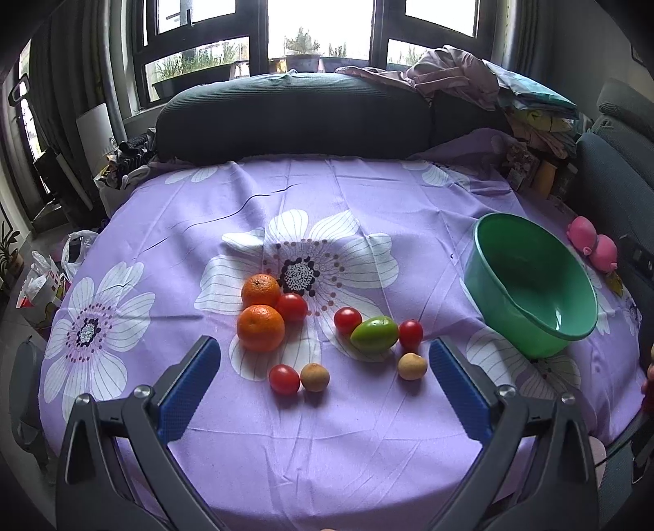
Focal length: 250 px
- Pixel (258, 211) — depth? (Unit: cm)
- approximately 35.2 centimetres
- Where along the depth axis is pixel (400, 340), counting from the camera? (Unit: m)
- approximately 0.226 metres
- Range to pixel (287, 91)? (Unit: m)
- approximately 0.492 metres
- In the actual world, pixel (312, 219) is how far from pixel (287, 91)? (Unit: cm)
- approximately 39.5 centimetres
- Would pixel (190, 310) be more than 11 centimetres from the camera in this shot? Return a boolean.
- true
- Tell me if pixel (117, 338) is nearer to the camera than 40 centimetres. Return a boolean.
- true
